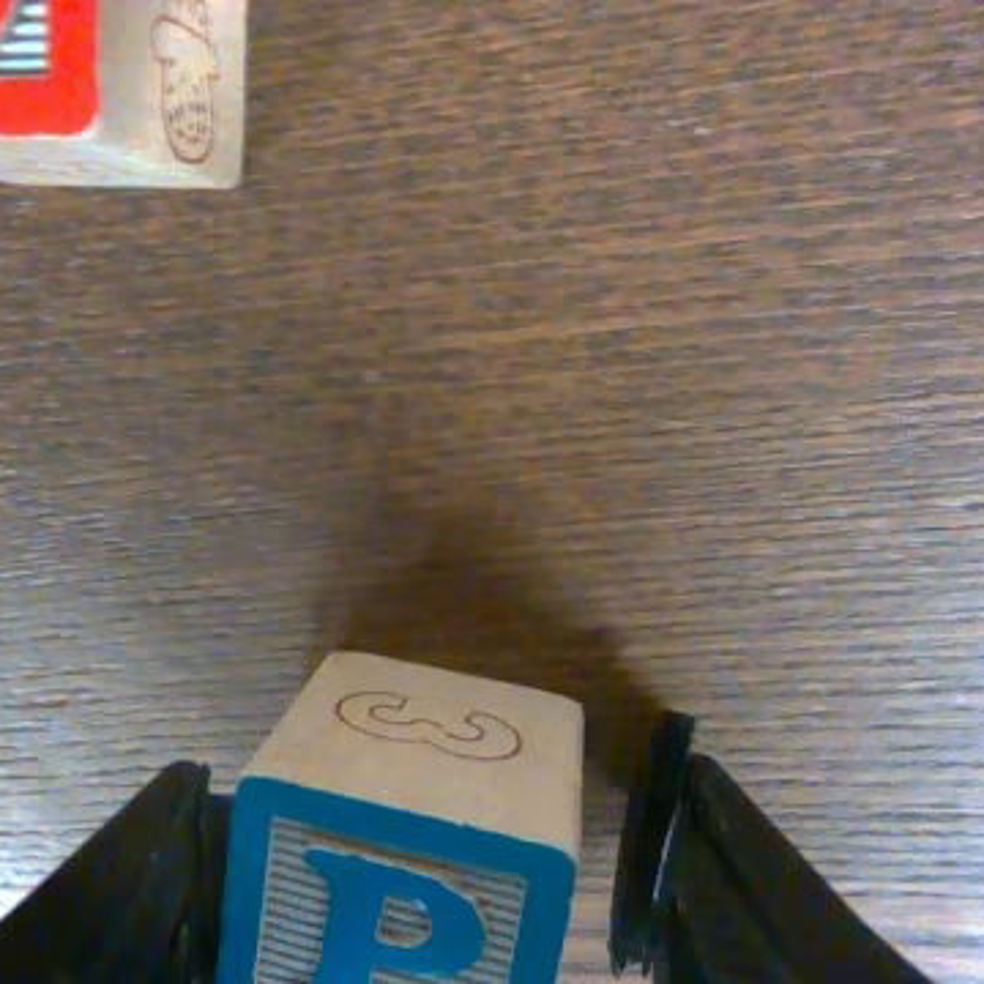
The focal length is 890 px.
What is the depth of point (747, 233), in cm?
8.8
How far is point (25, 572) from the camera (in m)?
0.11
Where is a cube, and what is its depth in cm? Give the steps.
Position in the image: (408, 791)
Opposite edges: (233, 814), (579, 839)
Apparent size = sqrt((579 - 233)^2 + (839 - 814)^2) = 347 px
Physical size: about 2.8 cm
Depth = focal length * physical size / apparent size = 890 * 2.8 / 347 = 7.2 cm
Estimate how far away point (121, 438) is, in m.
0.11
